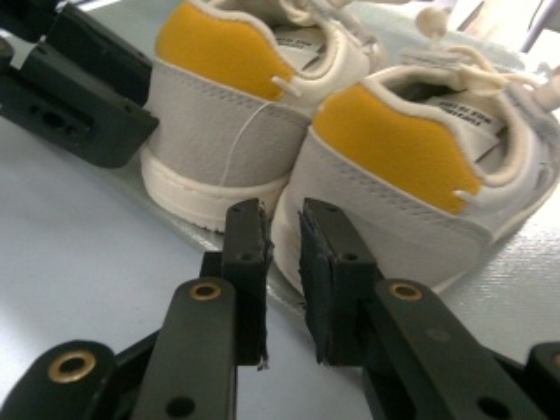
Operator: Which is the more distant of the surface at (161, 216) and the surface at (128, 105)? Tell me briefly.
Robot: The farther one is the surface at (161, 216).
Operator: Depth to the surface at (392, 161), please. A rough figure will do. Tell me briefly.
Robot: 4in from the camera.
Operator: Distance of the surface at (266, 170) from the lens? A rough figure will do. Tell me briefly.
Robot: 5in or so.
Operator: Report the depth value at the surface at (518, 172). A rough figure will do. Tell me briefly.
Robot: 3in, roughly.
Operator: Which of the two, the surface at (182, 237) or the surface at (291, 123), is further from the camera? Tell me briefly.
Robot: That would be the surface at (182, 237).
Operator: what is distance between the surface at (291, 123) and the surface at (128, 105)
A rough figure will do. Tell me briefly.
Robot: Close to 2in.
Operator: what's the real distance the surface at (266, 170) to the surface at (161, 216)
A rough figure will do. Tell me briefly.
Robot: 2in or so.
